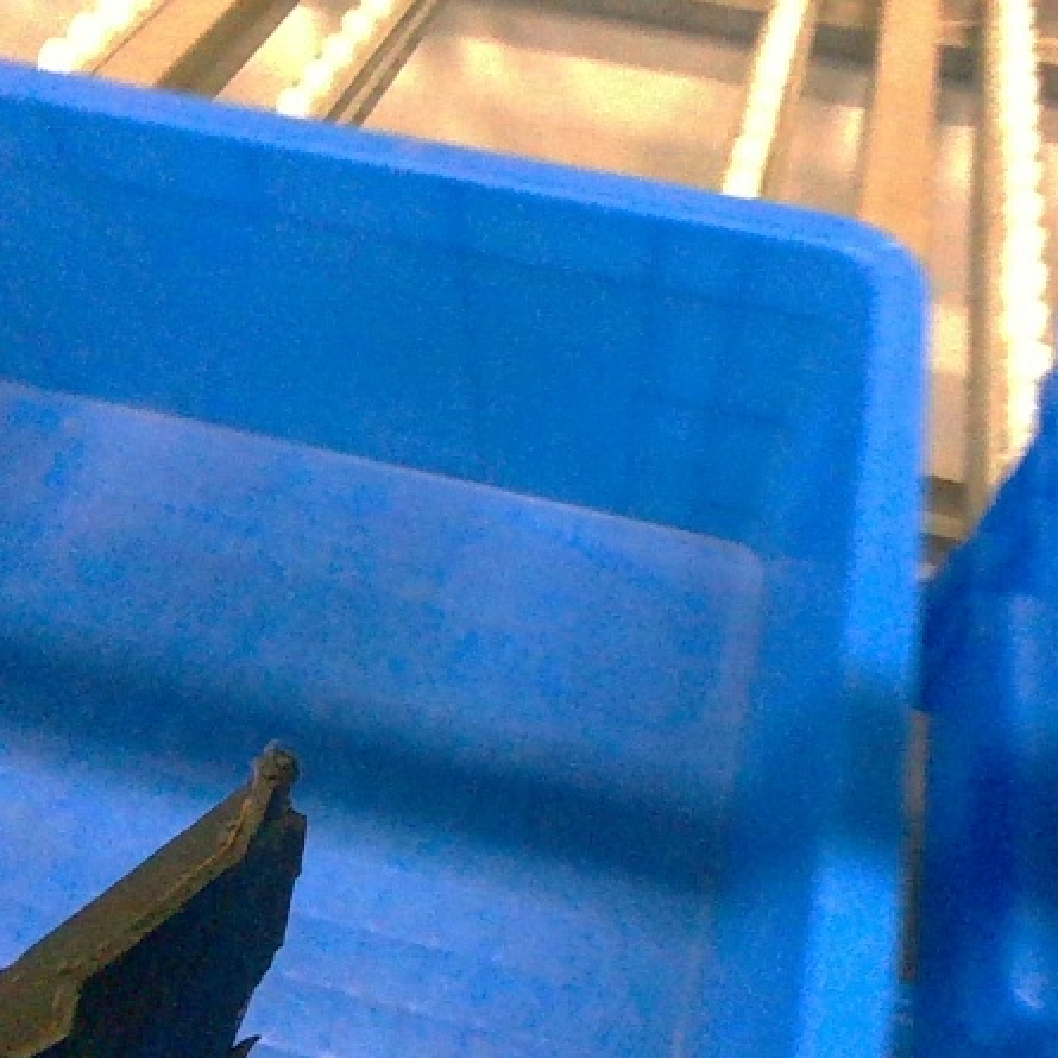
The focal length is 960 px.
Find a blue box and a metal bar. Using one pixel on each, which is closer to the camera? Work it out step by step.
Blue box: pixel (476, 476), depth ≈ 41.0 cm
Metal bar: pixel (904, 89), depth ≈ 61.8 cm
Compare the depths: 41.0 < 61.8
Answer: blue box
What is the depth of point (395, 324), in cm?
33.9
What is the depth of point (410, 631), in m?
0.38
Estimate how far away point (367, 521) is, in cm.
40.5
